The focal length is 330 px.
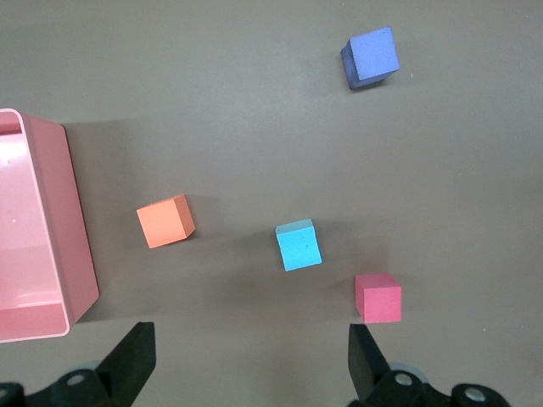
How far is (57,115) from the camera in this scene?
0.523 meters

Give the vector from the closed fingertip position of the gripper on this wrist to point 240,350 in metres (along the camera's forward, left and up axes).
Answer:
(0.426, 0.050, -0.196)

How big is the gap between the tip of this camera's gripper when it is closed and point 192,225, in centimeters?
39.3

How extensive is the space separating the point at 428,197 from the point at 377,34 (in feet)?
0.880

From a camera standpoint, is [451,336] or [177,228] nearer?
[177,228]

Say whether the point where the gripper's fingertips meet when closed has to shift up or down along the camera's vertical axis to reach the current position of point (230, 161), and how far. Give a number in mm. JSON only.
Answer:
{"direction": "up", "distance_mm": 137}

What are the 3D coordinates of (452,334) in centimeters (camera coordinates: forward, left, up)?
(58.6, -32.1, -22.9)

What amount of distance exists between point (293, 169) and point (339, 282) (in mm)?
212

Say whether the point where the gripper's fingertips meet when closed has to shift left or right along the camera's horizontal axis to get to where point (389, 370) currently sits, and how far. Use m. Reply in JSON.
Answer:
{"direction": "right", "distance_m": 0.051}

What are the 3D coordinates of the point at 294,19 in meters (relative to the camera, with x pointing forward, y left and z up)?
(0.501, -0.032, 0.287)

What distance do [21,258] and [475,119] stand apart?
79.1cm

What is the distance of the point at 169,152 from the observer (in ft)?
1.749

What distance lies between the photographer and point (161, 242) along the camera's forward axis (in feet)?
1.622

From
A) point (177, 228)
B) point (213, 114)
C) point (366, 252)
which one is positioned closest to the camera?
point (177, 228)

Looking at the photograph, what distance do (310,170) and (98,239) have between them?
0.376m

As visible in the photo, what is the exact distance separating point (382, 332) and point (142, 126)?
542mm

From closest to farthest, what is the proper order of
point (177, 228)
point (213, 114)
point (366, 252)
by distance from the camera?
point (177, 228)
point (213, 114)
point (366, 252)

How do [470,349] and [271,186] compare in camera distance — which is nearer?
[271,186]

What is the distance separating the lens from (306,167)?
1.762 ft

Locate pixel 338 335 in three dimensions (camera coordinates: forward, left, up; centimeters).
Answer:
(58.6, -11.6, -22.9)

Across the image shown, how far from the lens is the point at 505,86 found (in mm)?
516

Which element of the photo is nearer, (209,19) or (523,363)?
(209,19)

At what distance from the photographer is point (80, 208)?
0.541 metres

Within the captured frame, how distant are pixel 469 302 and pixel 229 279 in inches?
16.71

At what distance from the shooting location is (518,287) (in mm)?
571

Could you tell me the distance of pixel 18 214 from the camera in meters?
0.546

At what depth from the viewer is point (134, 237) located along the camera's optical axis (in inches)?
21.90
